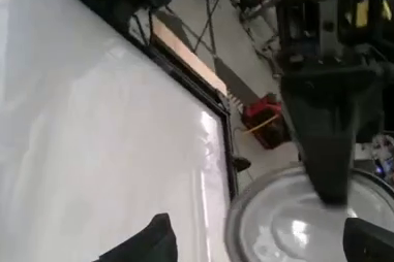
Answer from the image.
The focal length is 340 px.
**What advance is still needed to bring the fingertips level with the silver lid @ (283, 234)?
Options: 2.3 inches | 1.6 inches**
1.6 inches

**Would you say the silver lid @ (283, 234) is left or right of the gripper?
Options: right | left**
right

